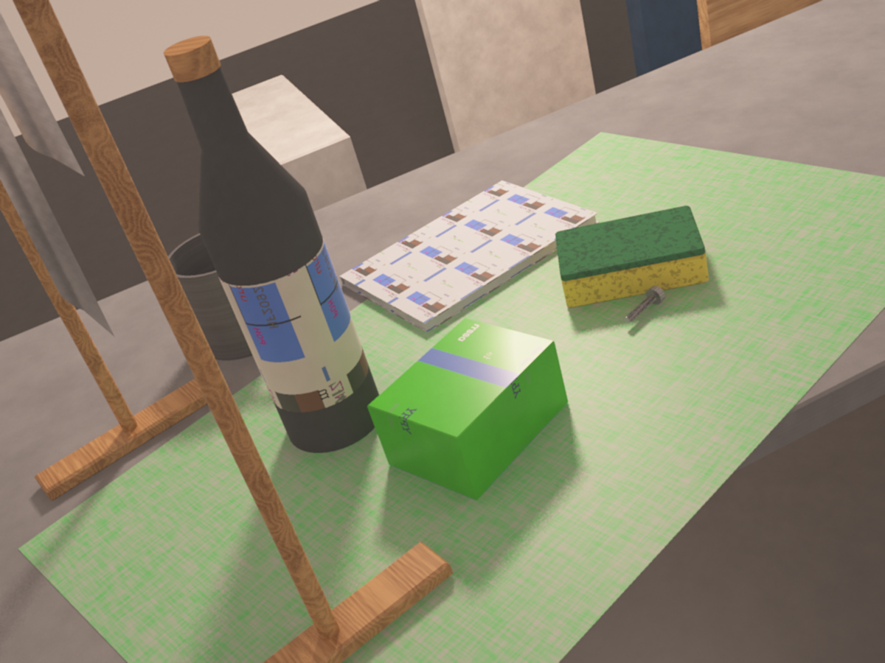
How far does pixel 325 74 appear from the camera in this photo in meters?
4.435

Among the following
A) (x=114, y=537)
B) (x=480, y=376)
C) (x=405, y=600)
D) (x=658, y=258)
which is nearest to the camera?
(x=405, y=600)

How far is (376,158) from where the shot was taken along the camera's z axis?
354.1 cm

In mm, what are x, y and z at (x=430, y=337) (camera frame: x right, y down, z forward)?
(-10, 5, 839)

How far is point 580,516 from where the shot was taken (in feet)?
2.076

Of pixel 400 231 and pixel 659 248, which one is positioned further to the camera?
pixel 400 231

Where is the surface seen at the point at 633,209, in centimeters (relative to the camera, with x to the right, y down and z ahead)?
(17.6, -11.2, 92.9)

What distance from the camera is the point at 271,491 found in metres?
0.524

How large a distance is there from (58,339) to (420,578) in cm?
55.4

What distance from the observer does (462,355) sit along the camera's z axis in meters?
0.708

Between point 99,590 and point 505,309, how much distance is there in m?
0.380

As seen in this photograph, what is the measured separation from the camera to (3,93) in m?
0.567

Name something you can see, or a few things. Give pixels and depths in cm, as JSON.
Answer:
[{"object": "sponge", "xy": [630, 256], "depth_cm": 80.3}, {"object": "book", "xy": [464, 254], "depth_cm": 91.7}]

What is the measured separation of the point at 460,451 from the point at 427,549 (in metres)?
0.064

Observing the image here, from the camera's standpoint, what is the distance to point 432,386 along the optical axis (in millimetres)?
687

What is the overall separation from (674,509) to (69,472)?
18.24 inches

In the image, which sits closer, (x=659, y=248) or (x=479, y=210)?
(x=659, y=248)

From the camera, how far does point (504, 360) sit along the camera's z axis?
69.0cm
